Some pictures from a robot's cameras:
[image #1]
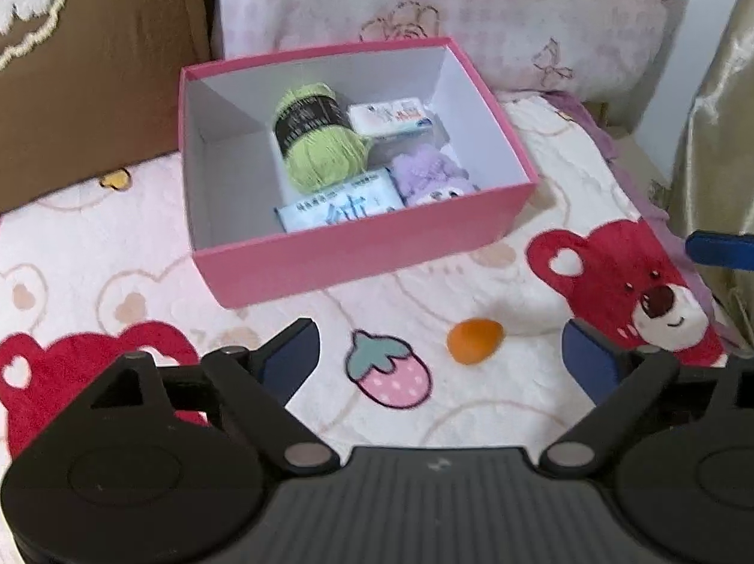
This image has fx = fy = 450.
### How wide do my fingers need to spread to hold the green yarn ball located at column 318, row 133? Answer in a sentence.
The breadth of the green yarn ball located at column 318, row 133 is about 7.3cm.

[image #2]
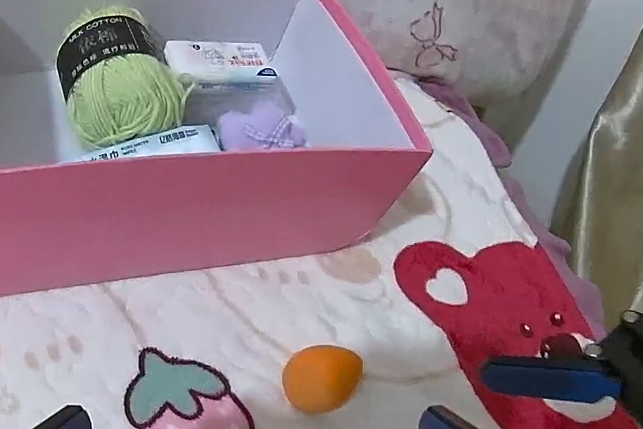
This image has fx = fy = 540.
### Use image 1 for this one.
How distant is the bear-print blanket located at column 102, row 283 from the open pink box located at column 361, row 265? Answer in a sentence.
The distance from the open pink box located at column 361, row 265 to the bear-print blanket located at column 102, row 283 is 26.2cm.

